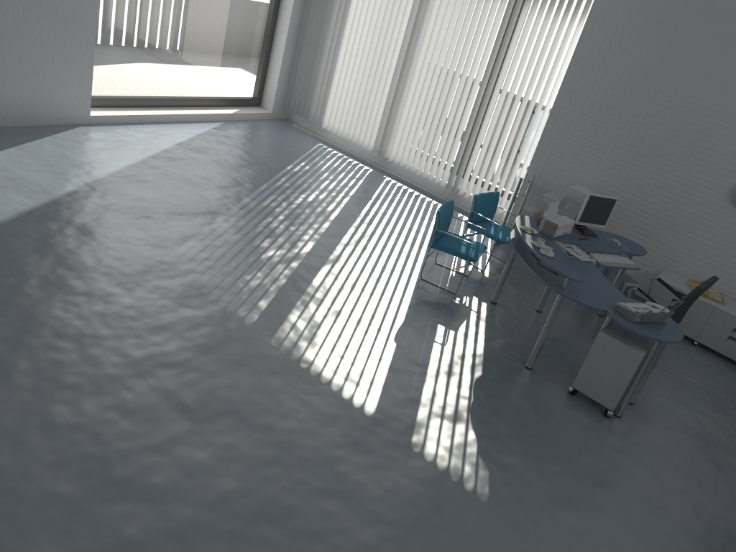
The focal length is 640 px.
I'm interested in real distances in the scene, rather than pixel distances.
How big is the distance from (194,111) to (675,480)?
733cm

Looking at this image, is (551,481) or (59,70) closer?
(551,481)

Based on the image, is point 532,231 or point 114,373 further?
point 532,231

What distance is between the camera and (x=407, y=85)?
8655 millimetres

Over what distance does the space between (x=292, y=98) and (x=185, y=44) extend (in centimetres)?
187

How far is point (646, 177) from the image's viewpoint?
22.7ft

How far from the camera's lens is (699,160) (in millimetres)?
6586

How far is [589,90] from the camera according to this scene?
710cm

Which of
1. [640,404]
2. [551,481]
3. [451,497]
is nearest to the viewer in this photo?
[451,497]

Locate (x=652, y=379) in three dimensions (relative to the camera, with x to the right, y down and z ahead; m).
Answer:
(2.53, 0.92, 5.67)

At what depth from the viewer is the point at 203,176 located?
23.3ft

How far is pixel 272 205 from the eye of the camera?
688 cm

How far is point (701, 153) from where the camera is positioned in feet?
21.5

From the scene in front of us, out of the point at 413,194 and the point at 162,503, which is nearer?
the point at 162,503

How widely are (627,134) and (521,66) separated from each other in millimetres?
1528

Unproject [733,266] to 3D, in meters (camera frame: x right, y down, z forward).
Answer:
(3.78, -0.10, 6.60)

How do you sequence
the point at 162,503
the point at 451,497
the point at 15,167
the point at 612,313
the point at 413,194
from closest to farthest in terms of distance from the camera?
the point at 162,503 → the point at 451,497 → the point at 612,313 → the point at 15,167 → the point at 413,194

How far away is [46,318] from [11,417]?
96 centimetres

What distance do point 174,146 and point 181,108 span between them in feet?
4.35

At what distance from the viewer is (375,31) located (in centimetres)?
871

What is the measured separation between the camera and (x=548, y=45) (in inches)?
309

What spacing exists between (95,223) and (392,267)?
108 inches

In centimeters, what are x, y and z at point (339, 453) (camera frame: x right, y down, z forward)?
(-17, 106, 381)
